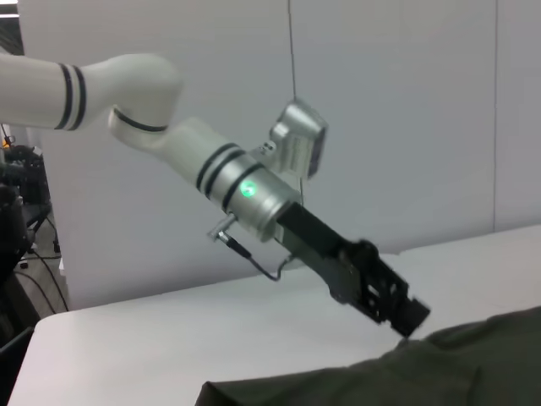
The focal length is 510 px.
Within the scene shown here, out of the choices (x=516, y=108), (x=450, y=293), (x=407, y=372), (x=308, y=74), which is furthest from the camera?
(x=516, y=108)

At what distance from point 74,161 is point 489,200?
0.754 metres

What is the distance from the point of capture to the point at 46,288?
7.450ft

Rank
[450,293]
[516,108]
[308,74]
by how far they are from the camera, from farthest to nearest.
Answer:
[516,108], [308,74], [450,293]

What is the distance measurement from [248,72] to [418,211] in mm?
409

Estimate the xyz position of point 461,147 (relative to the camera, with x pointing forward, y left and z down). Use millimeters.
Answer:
(959, -347, -108)

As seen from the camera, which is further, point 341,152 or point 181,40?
point 341,152

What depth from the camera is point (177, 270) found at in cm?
86.2

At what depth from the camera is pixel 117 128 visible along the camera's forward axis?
0.535 m

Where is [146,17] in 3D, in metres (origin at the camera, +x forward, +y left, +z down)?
(0.757, 0.189, -0.276)

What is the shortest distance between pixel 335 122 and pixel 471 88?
10.69 inches

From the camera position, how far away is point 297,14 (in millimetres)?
821

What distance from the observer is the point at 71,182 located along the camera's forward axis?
0.795m

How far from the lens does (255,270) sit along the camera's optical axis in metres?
0.896

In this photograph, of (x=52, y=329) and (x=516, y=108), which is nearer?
(x=52, y=329)

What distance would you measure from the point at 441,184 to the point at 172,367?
60.7 centimetres

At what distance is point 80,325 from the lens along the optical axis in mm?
740

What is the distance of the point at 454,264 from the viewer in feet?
2.740

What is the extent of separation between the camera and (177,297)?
0.804m

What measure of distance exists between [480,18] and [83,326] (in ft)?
2.735

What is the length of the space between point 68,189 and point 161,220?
0.149 meters

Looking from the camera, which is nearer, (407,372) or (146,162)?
(407,372)

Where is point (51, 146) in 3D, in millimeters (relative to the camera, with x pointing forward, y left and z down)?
(778, 336, -88)
